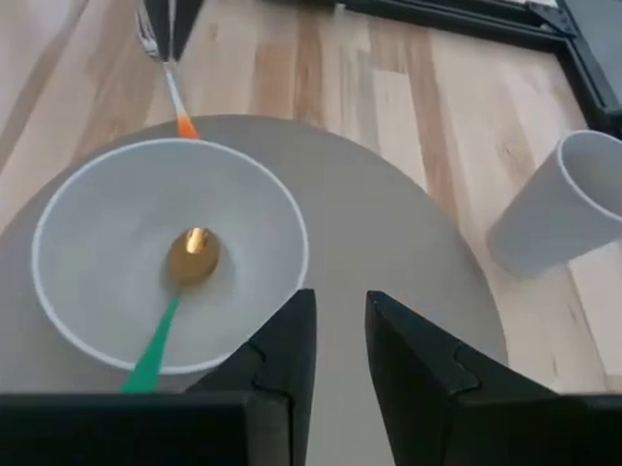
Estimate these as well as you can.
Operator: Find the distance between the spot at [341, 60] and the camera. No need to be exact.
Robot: 46 cm
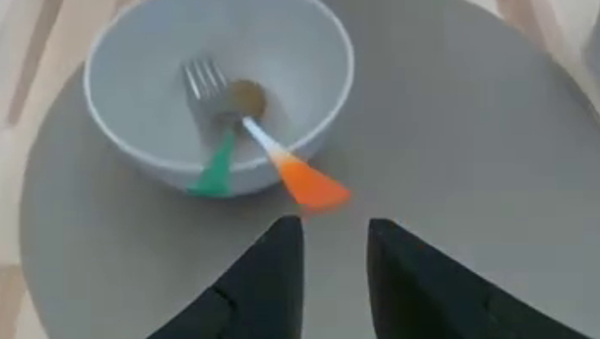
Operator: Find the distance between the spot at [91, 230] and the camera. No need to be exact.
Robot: 32 cm
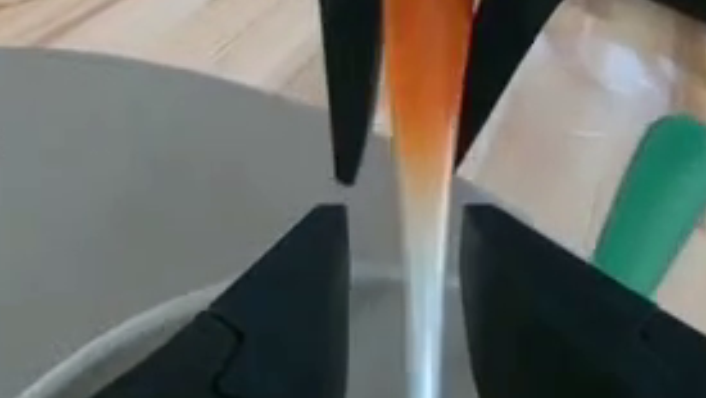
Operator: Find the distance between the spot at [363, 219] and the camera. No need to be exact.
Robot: 27 cm
